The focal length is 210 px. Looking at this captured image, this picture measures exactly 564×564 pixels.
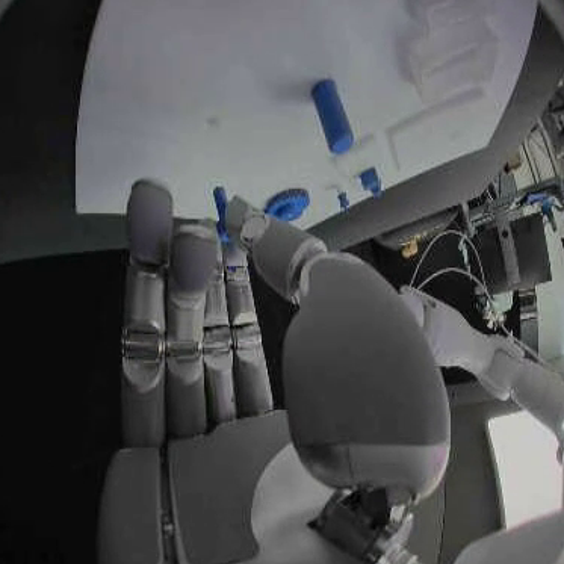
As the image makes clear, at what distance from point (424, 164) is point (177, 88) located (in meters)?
0.324

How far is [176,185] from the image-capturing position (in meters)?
0.167

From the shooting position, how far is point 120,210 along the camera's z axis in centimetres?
16.6

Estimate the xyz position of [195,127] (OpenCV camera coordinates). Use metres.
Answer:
(-0.057, -0.085, 0.117)

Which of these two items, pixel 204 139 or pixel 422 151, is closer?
pixel 204 139

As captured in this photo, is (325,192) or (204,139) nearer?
(204,139)

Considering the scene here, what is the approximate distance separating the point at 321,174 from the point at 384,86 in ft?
0.395

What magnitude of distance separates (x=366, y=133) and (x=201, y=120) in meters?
0.155

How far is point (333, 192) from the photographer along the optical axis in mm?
295

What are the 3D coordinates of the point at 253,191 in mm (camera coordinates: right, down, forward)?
(-33, -85, 229)

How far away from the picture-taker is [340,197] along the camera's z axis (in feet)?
0.896

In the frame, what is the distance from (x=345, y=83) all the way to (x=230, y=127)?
86 millimetres

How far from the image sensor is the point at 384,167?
0.244m

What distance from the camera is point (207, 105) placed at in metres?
0.104

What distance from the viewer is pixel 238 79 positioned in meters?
0.096

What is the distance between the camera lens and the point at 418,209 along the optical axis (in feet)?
1.696

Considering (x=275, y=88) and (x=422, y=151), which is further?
(x=422, y=151)

